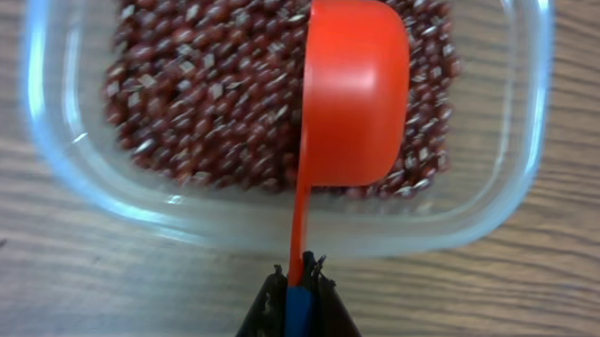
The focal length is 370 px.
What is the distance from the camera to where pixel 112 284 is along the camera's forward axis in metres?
0.169

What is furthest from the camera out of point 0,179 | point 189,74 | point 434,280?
point 434,280

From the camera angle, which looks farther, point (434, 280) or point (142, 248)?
point (434, 280)

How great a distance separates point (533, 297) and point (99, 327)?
0.745 feet

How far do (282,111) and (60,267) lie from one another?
0.401 feet

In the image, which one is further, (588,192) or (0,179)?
(588,192)

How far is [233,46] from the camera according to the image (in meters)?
0.140

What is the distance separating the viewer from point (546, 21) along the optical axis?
203mm

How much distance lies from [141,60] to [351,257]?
0.131m

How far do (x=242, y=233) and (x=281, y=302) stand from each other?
104 mm

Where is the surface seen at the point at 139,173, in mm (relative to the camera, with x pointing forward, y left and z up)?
(169, 73, -2)

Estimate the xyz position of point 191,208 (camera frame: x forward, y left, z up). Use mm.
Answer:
(173, 51, -19)

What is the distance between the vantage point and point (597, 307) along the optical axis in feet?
0.696

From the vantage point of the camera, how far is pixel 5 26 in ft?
0.525

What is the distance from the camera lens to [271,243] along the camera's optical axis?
0.179m

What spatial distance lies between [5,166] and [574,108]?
0.968ft

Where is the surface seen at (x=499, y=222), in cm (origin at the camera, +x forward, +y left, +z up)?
(20.0, -11.1, -3.0)

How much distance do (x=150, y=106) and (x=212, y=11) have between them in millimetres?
42

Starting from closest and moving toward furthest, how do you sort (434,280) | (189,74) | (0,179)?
(189,74), (0,179), (434,280)

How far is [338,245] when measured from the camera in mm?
185

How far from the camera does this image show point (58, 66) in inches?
6.44

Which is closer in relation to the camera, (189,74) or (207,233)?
(189,74)

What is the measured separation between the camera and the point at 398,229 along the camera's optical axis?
19.0 centimetres
